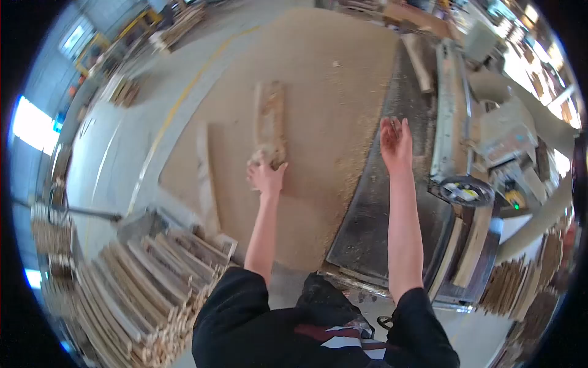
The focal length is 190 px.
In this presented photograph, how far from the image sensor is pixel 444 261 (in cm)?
48.5

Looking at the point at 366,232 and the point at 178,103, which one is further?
the point at 178,103

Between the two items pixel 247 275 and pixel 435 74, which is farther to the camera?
pixel 435 74

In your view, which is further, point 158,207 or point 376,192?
point 158,207

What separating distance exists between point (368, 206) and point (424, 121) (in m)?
0.47

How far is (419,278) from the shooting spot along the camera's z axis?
0.980 ft

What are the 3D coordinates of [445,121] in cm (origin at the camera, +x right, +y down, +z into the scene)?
(56.7, -22.1, 54.0)

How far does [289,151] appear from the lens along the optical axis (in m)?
0.69

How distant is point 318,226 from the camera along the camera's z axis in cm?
62.7

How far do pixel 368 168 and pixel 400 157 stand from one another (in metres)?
0.24

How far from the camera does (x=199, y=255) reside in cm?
101.1

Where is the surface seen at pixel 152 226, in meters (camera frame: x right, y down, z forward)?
(-1.362, 0.436, 1.321)

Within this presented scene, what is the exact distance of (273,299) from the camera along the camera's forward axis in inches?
49.19

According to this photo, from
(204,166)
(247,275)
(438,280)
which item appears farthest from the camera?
(204,166)

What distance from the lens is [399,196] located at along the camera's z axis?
1.275ft

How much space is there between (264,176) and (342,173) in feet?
0.89

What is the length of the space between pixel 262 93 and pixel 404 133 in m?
0.58

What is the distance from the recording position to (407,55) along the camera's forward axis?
714 mm

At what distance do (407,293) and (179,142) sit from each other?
3.136 feet

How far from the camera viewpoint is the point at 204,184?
65.2 centimetres

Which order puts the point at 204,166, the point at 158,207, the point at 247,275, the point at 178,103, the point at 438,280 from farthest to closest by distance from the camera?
the point at 178,103
the point at 158,207
the point at 204,166
the point at 438,280
the point at 247,275

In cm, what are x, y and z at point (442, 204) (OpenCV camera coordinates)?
(55.6, 9.9, 57.3)

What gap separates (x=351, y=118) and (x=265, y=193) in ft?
1.43
